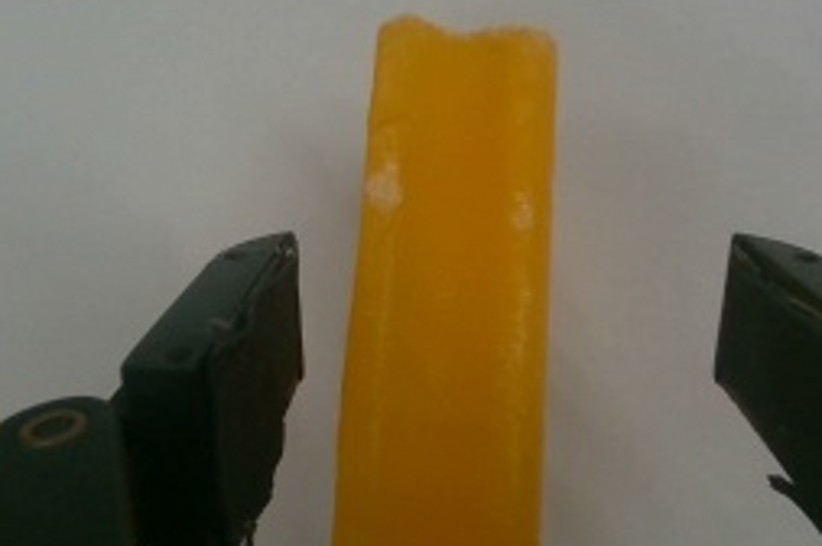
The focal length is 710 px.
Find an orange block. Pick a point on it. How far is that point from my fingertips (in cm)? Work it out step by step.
Where the fingertips would meet: at (506, 284), depth ≈ 11.2 cm
Orange block: at (440, 453), depth ≈ 9.5 cm
Ahead = object depth − fingertip depth = 9.5 − 11.2 = -1.7 cm
Right of the fingertips ≈ -1.0 cm
Down from the fingertips ≈ 2.2 cm
Total distance = √(ahead² + right² + down²) = √((-1.7)² + (-1.0)² + 2.2²) = 3.0 cm
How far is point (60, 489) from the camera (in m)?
0.057
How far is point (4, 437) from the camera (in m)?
0.063
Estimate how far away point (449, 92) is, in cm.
10.3
